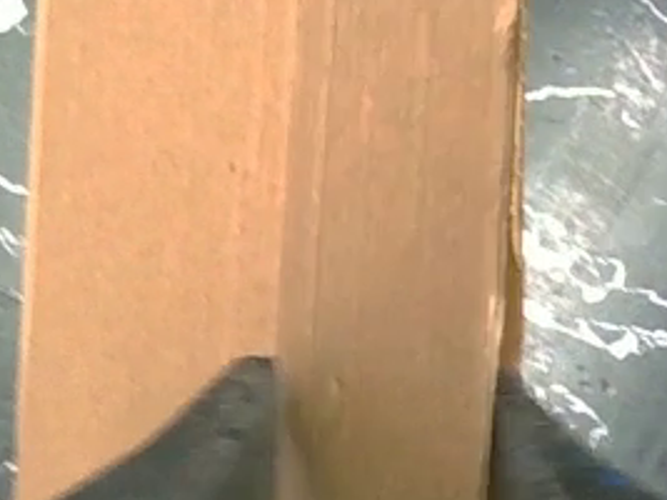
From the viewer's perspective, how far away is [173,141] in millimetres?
190

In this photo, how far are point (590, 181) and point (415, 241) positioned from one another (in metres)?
0.175

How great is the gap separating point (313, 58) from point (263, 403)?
4.9 cm

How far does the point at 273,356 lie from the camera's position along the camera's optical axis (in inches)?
6.01

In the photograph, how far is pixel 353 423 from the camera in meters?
0.137

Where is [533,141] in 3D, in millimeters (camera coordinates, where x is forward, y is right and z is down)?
(292, 55, -30)

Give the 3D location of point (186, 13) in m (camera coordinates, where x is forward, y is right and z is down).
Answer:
(0.188, -0.025, -0.041)

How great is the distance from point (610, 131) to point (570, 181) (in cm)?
1.8

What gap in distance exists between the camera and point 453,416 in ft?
0.404

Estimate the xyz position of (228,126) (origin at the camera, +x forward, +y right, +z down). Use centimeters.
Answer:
(17.2, -1.6, -2.0)

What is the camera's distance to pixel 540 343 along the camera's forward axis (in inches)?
11.44

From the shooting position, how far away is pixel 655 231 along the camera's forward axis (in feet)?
0.969

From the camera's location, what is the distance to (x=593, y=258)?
29.3 cm

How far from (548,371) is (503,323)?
17.5 cm

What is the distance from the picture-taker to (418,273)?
0.130m

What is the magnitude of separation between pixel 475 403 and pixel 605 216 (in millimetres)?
184

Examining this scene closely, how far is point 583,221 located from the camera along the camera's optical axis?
0.293m

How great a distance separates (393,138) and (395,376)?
2.9 cm
